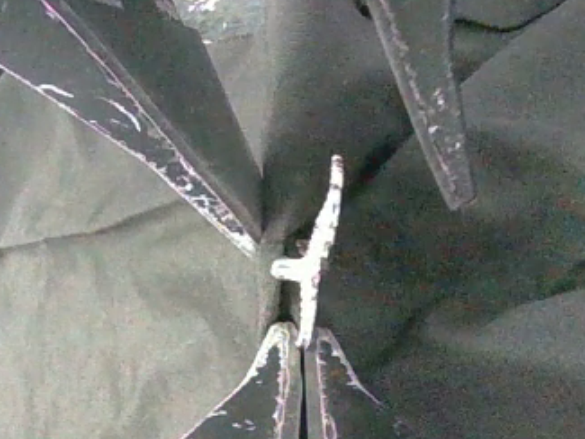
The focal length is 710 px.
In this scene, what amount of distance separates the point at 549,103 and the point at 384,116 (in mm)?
45

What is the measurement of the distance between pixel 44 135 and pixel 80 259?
0.085m

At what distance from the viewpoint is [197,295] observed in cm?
28.8

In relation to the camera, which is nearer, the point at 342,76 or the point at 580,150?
the point at 580,150

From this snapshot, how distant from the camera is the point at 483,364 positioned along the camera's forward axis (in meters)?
0.160

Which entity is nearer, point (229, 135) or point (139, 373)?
point (229, 135)

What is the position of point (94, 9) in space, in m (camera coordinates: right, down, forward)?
(-0.030, -0.032, 0.110)

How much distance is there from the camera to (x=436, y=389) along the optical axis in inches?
6.45

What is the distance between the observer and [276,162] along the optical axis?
0.180m

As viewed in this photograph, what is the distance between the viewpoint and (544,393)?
151 mm

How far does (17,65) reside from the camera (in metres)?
0.109

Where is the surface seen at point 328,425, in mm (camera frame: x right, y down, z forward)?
(5, 27, 92)

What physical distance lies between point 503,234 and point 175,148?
0.292ft

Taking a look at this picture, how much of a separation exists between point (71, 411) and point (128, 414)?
41 millimetres

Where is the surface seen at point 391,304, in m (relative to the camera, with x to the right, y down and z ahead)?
(0.025, 0.022, 0.177)

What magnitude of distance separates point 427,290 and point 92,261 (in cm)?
20.4

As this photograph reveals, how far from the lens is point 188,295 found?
29.1cm

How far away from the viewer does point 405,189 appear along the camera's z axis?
0.610ft

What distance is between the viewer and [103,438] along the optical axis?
30.1cm

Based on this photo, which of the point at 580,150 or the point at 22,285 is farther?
the point at 22,285

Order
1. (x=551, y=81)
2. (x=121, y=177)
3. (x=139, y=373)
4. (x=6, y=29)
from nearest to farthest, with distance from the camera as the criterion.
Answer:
(x=6, y=29) → (x=551, y=81) → (x=139, y=373) → (x=121, y=177)

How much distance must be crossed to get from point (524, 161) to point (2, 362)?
29.3 cm

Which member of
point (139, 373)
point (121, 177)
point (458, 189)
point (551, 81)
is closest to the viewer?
point (458, 189)
